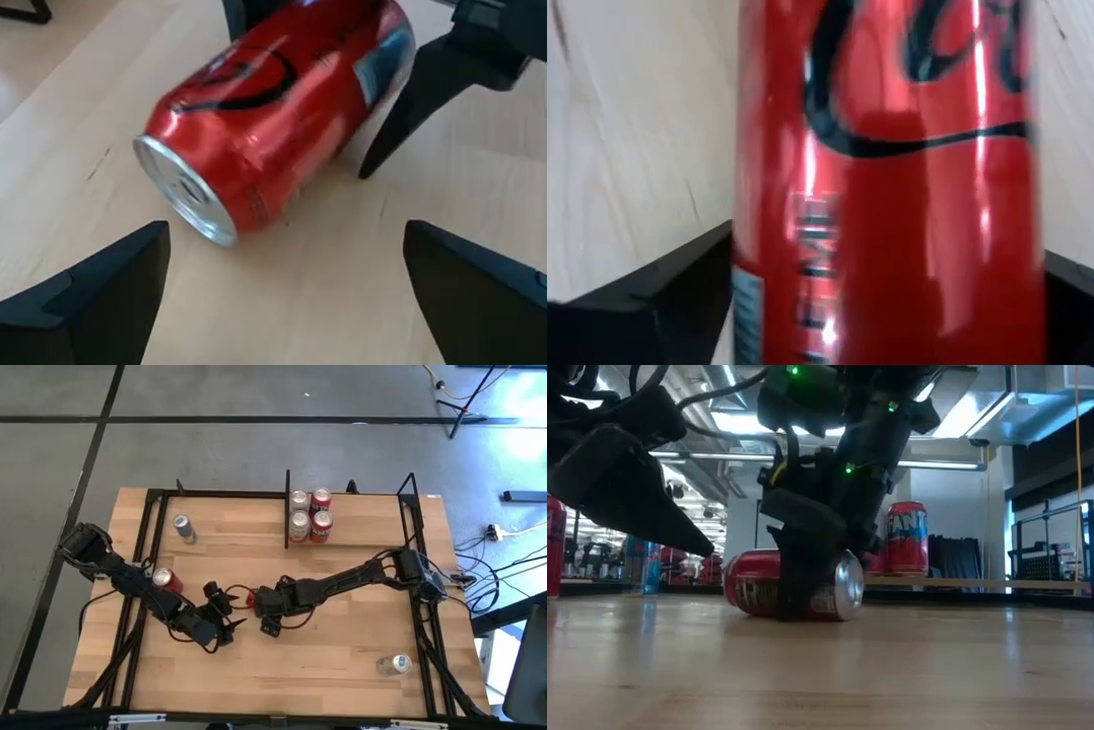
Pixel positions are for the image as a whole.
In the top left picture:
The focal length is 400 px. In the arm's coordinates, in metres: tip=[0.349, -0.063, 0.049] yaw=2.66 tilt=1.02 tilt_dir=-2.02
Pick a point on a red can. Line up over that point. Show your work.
Red can: at (278, 102)
Where the gripper would land: (279, 309)
Gap right in the picture: about 0.001 m
Gap up in the picture: about 0.046 m
Picture right, in the arm's axes = (cos(yaw), sin(yaw)) = (cos(2.66), sin(2.66)) = (-0.886, 0.463)
Picture up, in the arm's axes = (-sin(yaw), cos(yaw)) = (-0.463, -0.886)
Move = gap right * picture right + gap up * picture up = 0.001 * (-0.886, 0.463) + 0.046 * (-0.463, -0.886) = (-0.022, -0.040) m
Target = tip + move = (0.349, -0.063) + (-0.022, -0.040) = (0.327, -0.103) m
Distance to move = sqrt((-0.022)^2 + (-0.040)^2) = 0.046 m
Lined up to begin with (within 0.02 m)? 0.046 >= 0.02, so no
